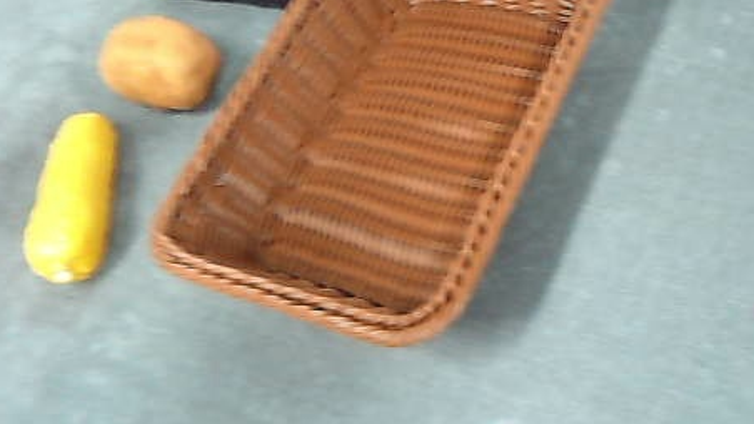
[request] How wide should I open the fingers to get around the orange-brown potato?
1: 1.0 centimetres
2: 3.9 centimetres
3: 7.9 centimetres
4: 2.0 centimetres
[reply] 3
